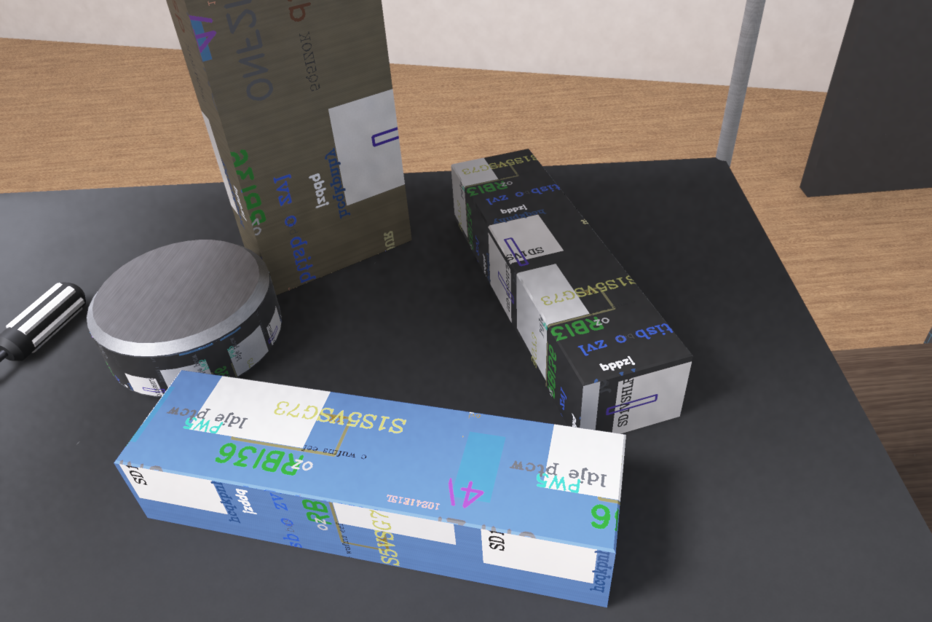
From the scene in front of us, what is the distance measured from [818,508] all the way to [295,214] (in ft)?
0.889

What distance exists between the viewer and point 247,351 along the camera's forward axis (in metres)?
0.336

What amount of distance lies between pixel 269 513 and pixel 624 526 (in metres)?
0.132

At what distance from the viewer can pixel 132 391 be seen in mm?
341

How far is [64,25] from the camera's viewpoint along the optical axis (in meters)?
4.168

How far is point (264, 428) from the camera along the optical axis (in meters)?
0.271

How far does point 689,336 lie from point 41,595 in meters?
0.293

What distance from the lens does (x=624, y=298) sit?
0.313 metres

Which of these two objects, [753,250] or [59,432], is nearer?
[59,432]

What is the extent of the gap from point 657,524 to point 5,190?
11.110 ft

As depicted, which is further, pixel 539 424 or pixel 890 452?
pixel 890 452

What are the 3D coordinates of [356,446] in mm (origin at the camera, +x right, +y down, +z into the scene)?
(-40, 49, 262)

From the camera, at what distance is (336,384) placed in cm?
33.7

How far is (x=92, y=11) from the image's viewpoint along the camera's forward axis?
4049mm

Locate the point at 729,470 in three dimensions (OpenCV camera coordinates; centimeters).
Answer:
(10.6, 6.4, 29.0)

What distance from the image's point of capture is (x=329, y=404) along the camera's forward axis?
0.278 m

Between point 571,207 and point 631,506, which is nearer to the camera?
point 631,506
